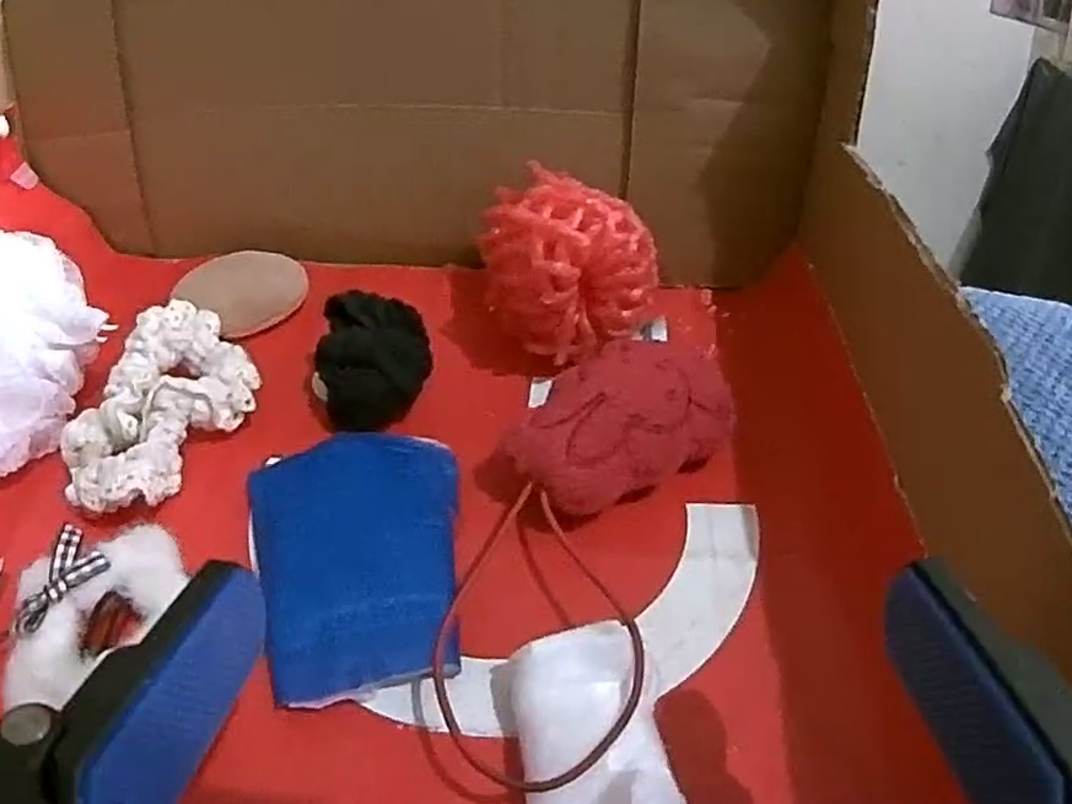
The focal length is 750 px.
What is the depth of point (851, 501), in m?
0.181
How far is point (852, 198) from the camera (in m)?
0.220
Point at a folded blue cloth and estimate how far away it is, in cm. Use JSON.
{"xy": [355, 581], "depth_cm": 16.0}
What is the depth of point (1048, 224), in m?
0.947
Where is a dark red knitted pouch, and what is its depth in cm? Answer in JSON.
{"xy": [619, 433], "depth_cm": 18.8}
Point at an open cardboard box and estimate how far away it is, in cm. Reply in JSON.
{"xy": [373, 90], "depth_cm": 26.2}
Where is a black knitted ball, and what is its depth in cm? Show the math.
Location: (373, 360)
Opposite edges: (312, 359), (433, 370)
Span in pixels = √((433 − 312)² + (370 − 359)²) = 121 px
True span ≈ 3.6 cm
Distance = focal length × true span ÷ span in pixels = 750 × 3.6 ÷ 121 = 22.3 cm
